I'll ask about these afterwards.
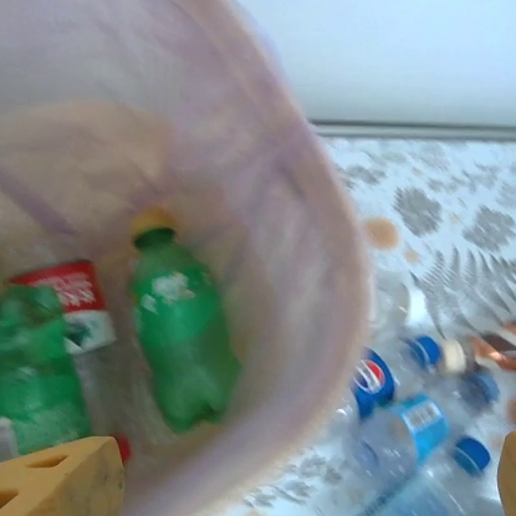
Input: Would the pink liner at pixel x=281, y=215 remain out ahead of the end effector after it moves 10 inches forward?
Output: Nope
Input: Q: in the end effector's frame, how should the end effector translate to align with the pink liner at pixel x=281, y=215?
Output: Just 0.5 inches to the left and 0.2 inches up.
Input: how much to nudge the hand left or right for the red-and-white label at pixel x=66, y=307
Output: It comes to 6.6 inches to the left.
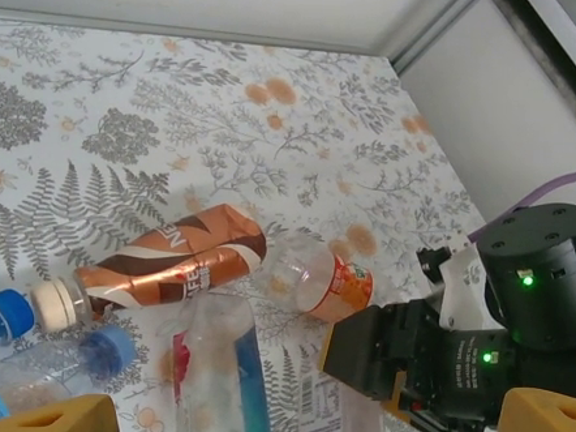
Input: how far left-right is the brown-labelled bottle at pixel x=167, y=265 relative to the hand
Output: About 3.7 inches to the left.
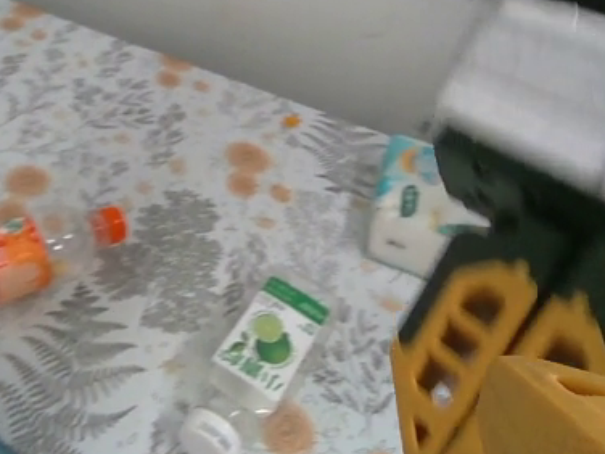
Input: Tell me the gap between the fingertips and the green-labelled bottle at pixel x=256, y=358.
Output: 14.3 inches from the fingertips.
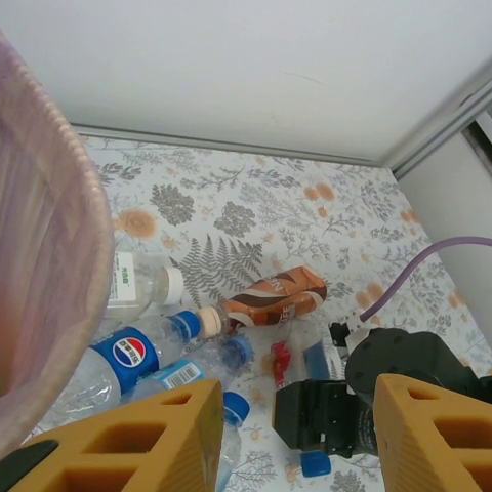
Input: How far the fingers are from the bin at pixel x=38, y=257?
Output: About 4.3 inches.
